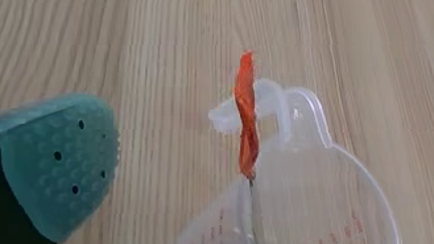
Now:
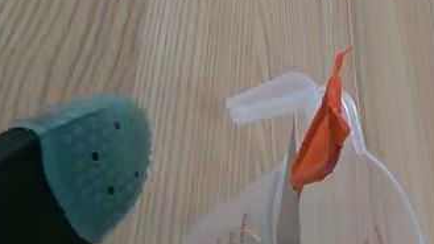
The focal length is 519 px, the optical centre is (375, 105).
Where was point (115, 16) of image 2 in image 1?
[97, 47]
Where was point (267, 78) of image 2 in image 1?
hidden
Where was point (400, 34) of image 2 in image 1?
[379, 35]
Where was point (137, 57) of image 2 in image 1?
[121, 82]
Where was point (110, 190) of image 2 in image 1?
[74, 190]
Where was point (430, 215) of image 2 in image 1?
[422, 203]
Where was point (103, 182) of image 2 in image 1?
[67, 182]
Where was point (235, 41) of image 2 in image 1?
[214, 58]
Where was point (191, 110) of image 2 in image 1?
[176, 125]
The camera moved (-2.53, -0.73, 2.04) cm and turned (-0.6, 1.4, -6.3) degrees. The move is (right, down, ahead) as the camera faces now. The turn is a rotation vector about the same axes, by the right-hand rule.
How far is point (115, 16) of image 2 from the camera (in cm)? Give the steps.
In image 1: (97, 47)
Lens distortion: small
Without the rotation = (97, 47) rotated by (0.6, -1.4, 6.3) degrees = (89, 9)
Disparity in x = 89 − 115 = -26 px
Pixels from centre = 89 − 375 = -286 px
Depth = (focal length × move right − pixels from centre × move ahead) ÷ disparity = (519 × (-2.53) − (-286) × 2.04) ÷ (-26) = (-1313.07 − (-583.44)) ÷ (-26) = -729.63 ÷ (-26) = 28.1 cm
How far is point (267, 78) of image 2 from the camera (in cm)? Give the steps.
In image 1: hidden, so can't triangulate
Estimated depth ≈ 34.2 cm
